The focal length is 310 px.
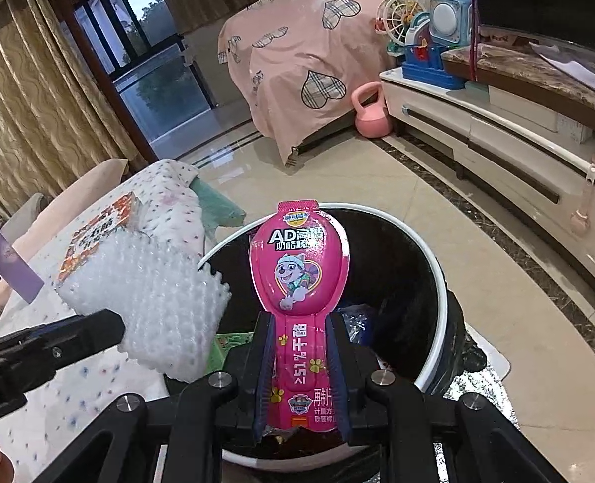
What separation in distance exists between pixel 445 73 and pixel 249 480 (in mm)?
1010

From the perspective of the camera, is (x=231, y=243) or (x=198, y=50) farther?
(x=198, y=50)

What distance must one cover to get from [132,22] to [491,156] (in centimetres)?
387.2

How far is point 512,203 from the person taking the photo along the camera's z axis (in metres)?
0.709

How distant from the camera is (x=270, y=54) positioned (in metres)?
1.224

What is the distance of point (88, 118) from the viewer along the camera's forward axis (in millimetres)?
1712

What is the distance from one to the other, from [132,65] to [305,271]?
396.7cm

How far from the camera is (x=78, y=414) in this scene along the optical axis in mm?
204

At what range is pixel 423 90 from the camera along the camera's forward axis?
0.851m

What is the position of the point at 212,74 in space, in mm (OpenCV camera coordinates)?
(-978, -1924, 3043)

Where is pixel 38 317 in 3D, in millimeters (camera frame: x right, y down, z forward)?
(-447, 131, 373)

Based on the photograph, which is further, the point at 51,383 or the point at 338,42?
the point at 338,42

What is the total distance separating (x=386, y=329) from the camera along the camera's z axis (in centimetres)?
24.0

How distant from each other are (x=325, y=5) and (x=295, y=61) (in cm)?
31.9

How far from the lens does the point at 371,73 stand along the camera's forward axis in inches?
46.78

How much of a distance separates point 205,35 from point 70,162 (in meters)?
2.066

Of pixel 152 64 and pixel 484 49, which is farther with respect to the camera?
pixel 152 64

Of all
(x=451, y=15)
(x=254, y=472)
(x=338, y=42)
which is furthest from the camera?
(x=338, y=42)

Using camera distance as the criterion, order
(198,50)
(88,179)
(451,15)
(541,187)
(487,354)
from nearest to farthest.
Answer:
1. (487,354)
2. (541,187)
3. (451,15)
4. (88,179)
5. (198,50)

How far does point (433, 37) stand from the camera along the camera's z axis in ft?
2.685

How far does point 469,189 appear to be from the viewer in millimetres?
864

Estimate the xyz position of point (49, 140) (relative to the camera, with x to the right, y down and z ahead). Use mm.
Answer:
(-1932, -788, 1695)

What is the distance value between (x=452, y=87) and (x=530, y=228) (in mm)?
473
